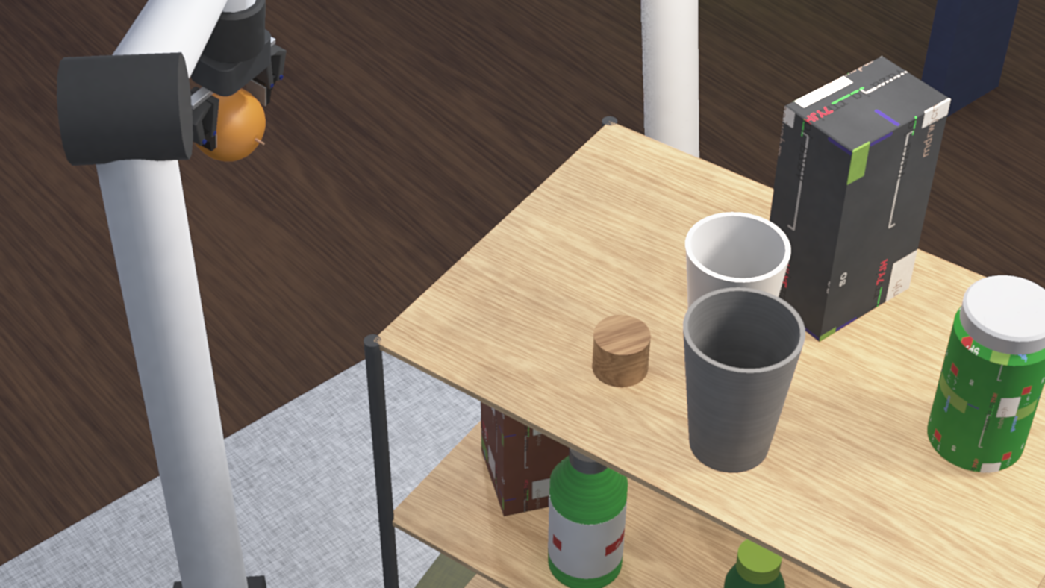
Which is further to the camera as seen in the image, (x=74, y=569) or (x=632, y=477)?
(x=74, y=569)

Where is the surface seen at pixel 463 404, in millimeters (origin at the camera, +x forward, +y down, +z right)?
(1666, 108, -58)

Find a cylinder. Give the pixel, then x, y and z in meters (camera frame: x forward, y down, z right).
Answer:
(621, 351), at (1.125, 0.038, 0.066)

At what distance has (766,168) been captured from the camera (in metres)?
2.947

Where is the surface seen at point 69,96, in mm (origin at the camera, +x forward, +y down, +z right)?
(966, -113, -259)

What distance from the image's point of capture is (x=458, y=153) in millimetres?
2973

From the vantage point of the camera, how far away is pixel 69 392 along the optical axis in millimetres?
2546

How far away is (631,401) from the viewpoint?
3.721 feet

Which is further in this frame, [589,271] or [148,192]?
[589,271]

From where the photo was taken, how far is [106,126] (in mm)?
970

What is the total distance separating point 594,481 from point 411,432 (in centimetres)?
47.4

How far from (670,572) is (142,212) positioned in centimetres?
49.4

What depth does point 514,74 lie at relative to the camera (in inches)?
123.78

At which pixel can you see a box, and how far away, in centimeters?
(855, 191), 109.0 centimeters

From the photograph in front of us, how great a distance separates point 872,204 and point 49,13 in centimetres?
250.0

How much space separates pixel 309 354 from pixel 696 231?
1.571m

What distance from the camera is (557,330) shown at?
1184mm

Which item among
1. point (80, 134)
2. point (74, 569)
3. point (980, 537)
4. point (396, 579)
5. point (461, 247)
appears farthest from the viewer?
point (461, 247)

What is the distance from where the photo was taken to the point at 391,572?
1.344 meters
